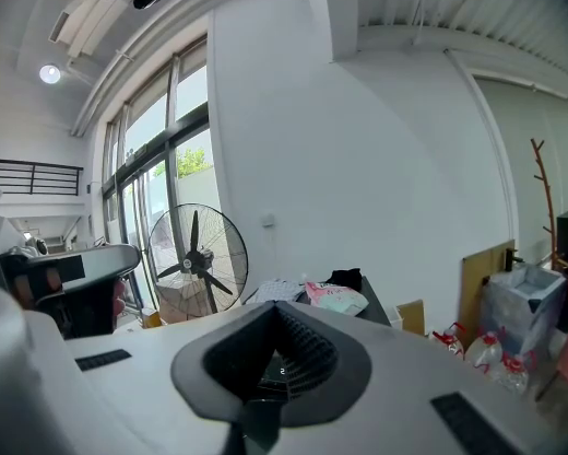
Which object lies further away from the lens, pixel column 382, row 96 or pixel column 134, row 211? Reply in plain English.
Pixel column 134, row 211 is further.
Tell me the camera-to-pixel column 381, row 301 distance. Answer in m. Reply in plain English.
1.22 m or so.
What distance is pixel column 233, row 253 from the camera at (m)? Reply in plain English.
Estimated at 1.26 m.
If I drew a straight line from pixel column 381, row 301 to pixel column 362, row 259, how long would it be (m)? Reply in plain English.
Best guess: 0.41 m.
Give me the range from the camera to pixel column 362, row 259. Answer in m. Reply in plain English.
It's 1.26 m away.
